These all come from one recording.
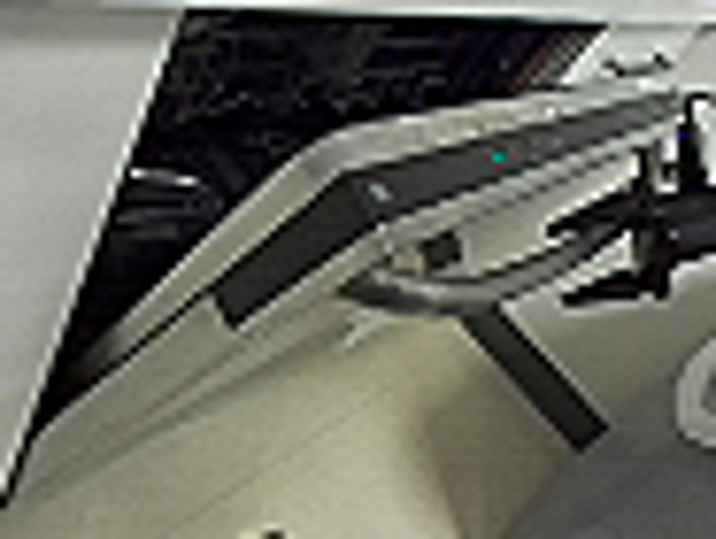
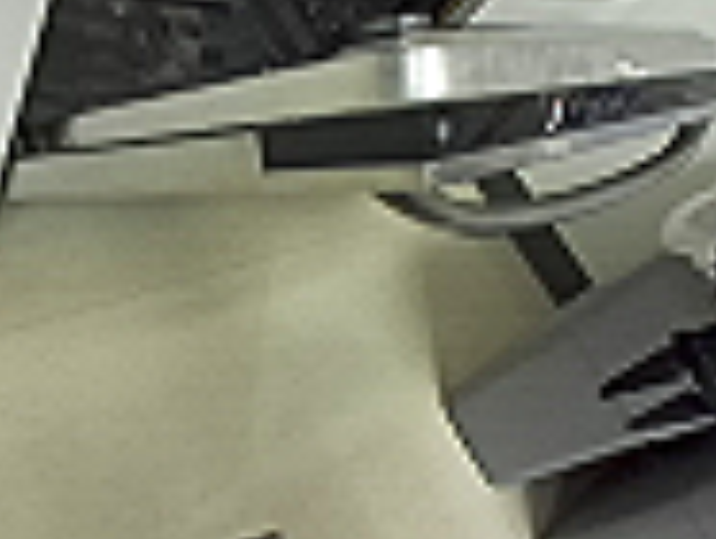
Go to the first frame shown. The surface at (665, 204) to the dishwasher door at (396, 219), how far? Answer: About 35.7 centimeters
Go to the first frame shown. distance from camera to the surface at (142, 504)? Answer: About 104.7 centimeters
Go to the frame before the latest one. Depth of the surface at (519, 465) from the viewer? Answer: About 149.6 centimeters
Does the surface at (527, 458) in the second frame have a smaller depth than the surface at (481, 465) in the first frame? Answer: Yes
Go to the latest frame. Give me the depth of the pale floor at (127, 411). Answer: About 102.2 centimeters
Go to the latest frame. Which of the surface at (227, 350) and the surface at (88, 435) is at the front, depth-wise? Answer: The surface at (88, 435)
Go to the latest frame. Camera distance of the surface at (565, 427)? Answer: About 112.8 centimeters
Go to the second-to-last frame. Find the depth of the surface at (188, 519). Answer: About 106.5 centimeters
